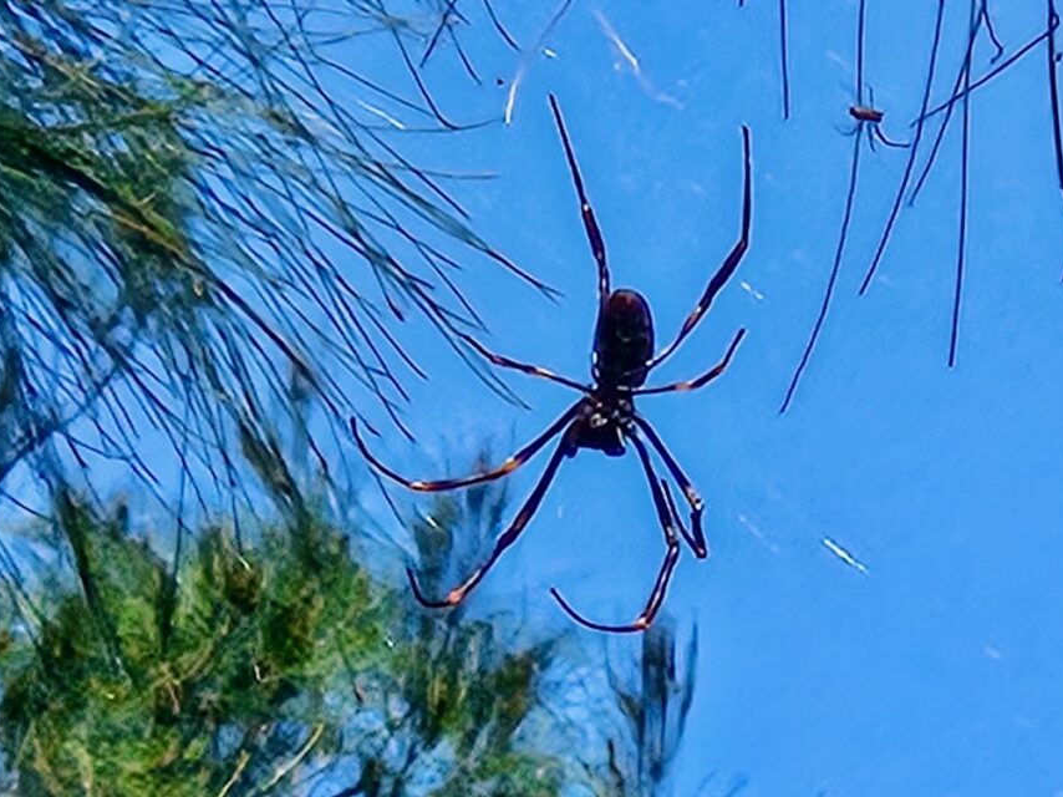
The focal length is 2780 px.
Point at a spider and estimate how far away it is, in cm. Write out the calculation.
Position in the image: (603, 409)
Edge pixels: (553, 595), (741, 128)
Apparent size = √((741 - 553)² + (595 - 128)²) = 503 px
Real size ≈ 12.0 cm
Depth = focal length · real size / apparent size = 2780 · 12.0 / 503 = 66.3 cm
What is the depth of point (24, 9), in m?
0.675
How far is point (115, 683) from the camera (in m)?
0.866
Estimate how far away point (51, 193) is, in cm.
67.2
